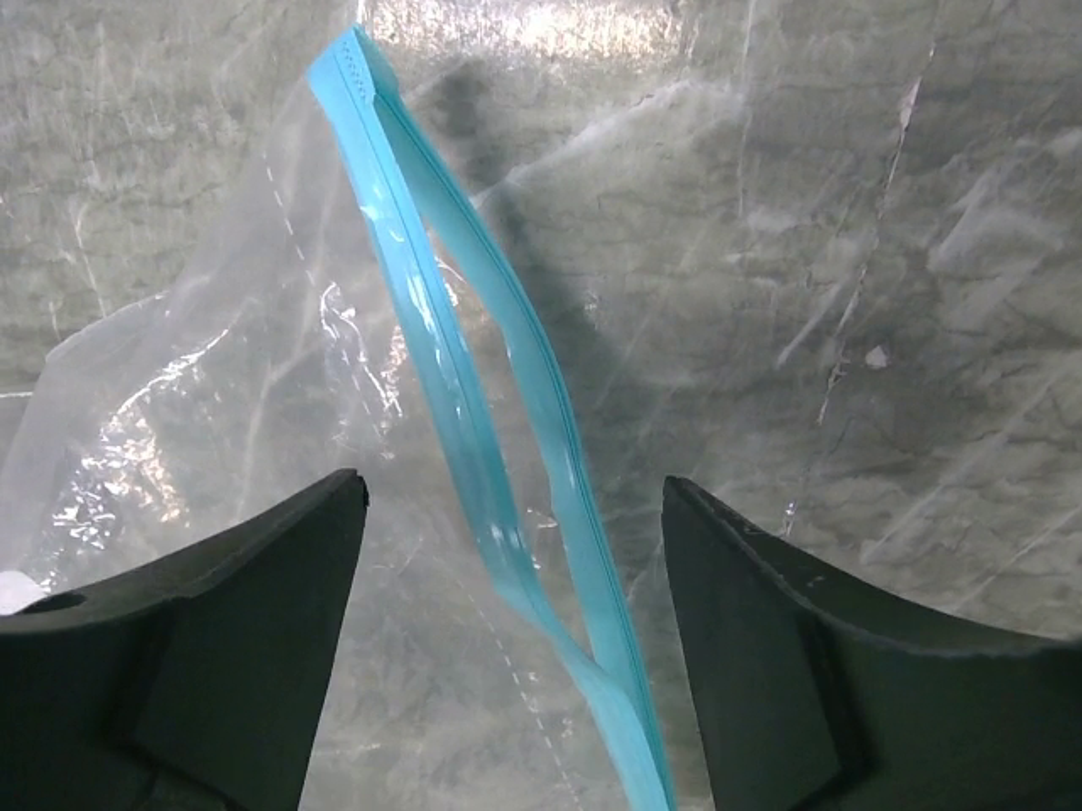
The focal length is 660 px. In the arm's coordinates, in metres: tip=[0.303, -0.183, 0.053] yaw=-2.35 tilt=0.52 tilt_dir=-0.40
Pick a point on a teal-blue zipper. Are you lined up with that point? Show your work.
Teal-blue zipper: at (393, 161)
Going straight down, the gripper lands at: (512, 488)
Error right in the image ≈ -0.024 m
Error up in the image ≈ 0.069 m
Image right, in the arm's axes = (cos(yaw), sin(yaw)) = (cos(-2.35), sin(-2.35)) = (-0.703, -0.711)
Image up, in the arm's axes = (-sin(yaw), cos(yaw)) = (0.711, -0.703)
Move = error right * image right + error up * image up = -0.024 * (-0.703, -0.711) + 0.069 * (0.711, -0.703) = (0.066, -0.031) m
Target = tip + move = (0.303, -0.183) + (0.066, -0.031) = (0.369, -0.214) m
Length of the move = sqrt(0.066^2 + (-0.031)^2) = 0.073 m
Lined up (within 0.02 m)? 0.073 >= 0.02, so no
